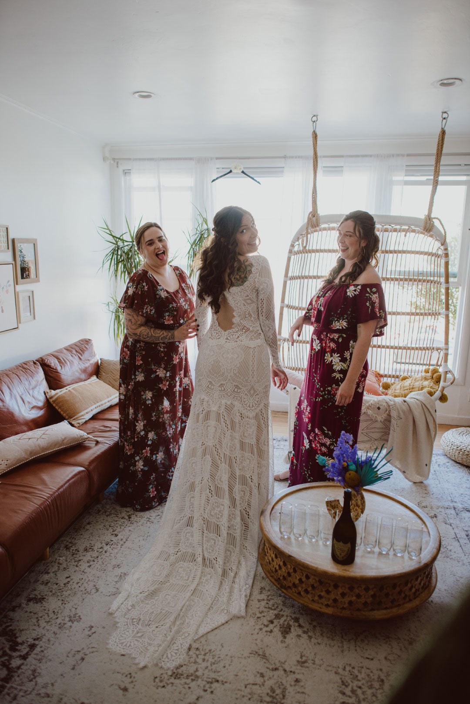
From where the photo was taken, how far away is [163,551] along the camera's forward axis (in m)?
2.16

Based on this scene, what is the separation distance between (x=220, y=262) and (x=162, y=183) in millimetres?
2552

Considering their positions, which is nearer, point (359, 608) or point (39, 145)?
point (359, 608)

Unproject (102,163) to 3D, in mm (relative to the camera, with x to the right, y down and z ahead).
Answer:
(-1229, -1746, 4320)

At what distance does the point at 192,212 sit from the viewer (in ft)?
14.1

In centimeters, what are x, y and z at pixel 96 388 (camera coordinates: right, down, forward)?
(-98, 26, 329)

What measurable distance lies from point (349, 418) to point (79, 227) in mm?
2805

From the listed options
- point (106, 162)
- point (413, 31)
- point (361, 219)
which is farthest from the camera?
point (106, 162)

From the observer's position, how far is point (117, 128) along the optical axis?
374 centimetres

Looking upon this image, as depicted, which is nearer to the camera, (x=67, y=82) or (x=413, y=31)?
(x=413, y=31)

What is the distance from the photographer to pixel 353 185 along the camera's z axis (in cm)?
403

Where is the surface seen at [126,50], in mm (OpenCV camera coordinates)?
(-523, -1451, 2242)

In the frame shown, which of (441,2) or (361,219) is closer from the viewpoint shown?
(441,2)

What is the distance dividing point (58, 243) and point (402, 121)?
8.99 ft

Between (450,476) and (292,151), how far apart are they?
2.97 metres

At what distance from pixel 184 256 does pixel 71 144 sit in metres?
1.29

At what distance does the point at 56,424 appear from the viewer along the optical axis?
272 centimetres

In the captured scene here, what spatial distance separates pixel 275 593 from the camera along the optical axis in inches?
80.9

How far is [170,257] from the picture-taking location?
4.23 metres

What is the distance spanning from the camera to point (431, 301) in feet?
11.6

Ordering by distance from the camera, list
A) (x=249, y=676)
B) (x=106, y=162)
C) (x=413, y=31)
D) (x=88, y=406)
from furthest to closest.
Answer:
(x=106, y=162)
(x=88, y=406)
(x=413, y=31)
(x=249, y=676)

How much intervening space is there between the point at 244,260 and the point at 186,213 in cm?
238

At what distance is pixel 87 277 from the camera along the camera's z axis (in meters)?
4.12
